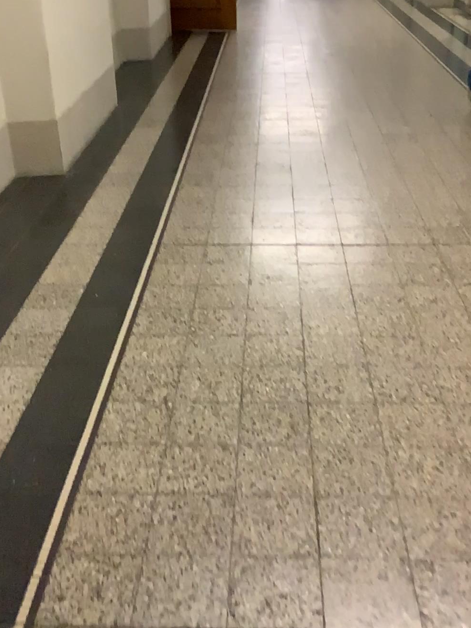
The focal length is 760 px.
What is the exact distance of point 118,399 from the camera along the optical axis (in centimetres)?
232

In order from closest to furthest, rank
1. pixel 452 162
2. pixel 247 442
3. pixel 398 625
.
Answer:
pixel 398 625, pixel 247 442, pixel 452 162

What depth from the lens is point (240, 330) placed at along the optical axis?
2662mm

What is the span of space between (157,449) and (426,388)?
0.85 meters

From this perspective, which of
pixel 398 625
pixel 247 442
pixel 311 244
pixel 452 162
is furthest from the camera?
pixel 452 162

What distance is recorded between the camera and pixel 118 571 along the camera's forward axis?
1.72 meters

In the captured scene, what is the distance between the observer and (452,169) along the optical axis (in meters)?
4.24

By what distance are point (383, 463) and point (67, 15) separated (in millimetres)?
3617

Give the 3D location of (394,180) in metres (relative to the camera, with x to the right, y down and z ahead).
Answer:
(0.86, -0.72, 4.08)

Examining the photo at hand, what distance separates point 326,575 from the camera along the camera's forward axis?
5.58 ft

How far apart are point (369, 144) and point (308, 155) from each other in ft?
1.44

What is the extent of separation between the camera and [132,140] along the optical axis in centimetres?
474

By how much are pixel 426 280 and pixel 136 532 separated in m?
1.68

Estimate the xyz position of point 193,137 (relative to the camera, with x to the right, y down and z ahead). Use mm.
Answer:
(-262, -1107, 4752)

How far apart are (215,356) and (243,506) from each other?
71cm

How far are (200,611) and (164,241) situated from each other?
6.58 feet

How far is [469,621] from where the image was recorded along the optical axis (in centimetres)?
159

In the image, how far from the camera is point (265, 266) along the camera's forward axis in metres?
3.13

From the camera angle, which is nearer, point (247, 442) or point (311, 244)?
point (247, 442)

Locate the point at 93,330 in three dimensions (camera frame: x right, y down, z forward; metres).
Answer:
(-0.50, 0.06, 2.67)

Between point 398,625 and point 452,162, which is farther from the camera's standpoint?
point 452,162

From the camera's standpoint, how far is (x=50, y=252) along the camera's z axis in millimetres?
3274
